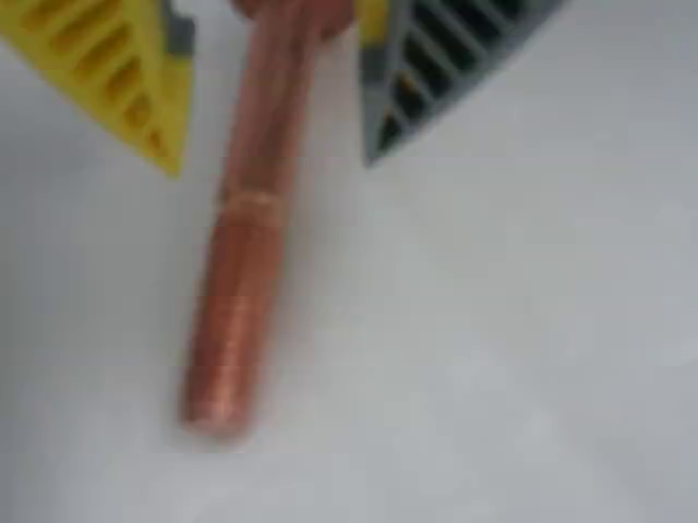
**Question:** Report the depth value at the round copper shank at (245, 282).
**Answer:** Approximately 125 mm.

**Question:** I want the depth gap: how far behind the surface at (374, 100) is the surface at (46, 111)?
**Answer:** 37 mm farther.

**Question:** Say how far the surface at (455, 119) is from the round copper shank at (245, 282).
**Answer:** I'd say 79 mm.

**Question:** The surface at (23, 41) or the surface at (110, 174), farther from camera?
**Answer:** The more distant is the surface at (110, 174).

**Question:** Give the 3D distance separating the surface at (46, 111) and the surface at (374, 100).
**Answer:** That's roughly 92 mm.

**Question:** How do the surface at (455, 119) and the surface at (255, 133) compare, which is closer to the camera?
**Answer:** Pretty sure it's the surface at (255, 133).

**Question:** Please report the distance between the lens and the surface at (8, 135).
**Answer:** About 129 mm.

